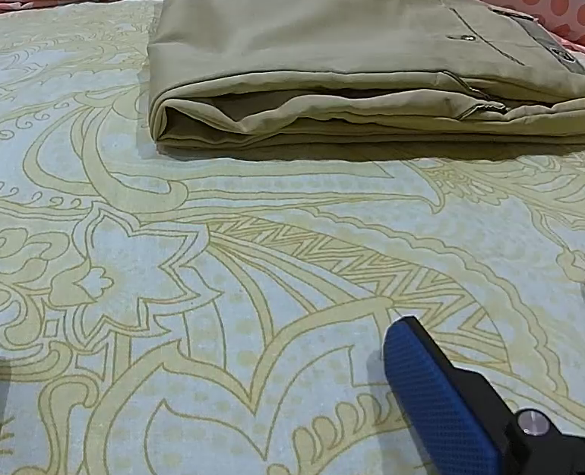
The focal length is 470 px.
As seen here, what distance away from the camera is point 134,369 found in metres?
0.11

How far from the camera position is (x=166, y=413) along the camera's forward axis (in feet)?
0.35

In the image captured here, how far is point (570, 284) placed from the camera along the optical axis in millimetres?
157

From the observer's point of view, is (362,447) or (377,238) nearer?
(362,447)

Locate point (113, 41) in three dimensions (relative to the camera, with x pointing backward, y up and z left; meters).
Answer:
(-0.293, 0.139, 0.123)

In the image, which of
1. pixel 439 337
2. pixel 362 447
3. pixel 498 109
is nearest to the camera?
pixel 362 447

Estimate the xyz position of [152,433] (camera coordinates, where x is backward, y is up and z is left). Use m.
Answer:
(-0.101, -0.047, 0.031)

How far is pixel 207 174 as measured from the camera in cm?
18.2

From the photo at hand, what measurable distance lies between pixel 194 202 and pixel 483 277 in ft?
0.35

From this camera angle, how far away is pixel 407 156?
211 mm

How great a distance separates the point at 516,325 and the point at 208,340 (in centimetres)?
9.7

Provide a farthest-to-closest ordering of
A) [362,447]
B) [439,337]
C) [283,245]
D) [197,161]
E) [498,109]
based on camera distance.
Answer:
[498,109] > [197,161] > [283,245] > [439,337] > [362,447]

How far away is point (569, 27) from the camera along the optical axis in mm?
466

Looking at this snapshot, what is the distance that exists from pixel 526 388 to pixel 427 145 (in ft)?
0.44

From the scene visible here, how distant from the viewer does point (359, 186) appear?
0.19 meters

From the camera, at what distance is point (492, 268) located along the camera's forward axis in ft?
0.52

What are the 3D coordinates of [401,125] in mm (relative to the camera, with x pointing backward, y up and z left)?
(-206, 50, -51)

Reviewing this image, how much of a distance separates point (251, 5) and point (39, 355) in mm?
271

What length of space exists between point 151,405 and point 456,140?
19.0 cm

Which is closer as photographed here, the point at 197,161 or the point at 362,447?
the point at 362,447

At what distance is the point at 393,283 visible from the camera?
14.8 cm

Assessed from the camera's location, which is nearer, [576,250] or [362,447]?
[362,447]

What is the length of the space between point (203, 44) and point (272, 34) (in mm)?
47
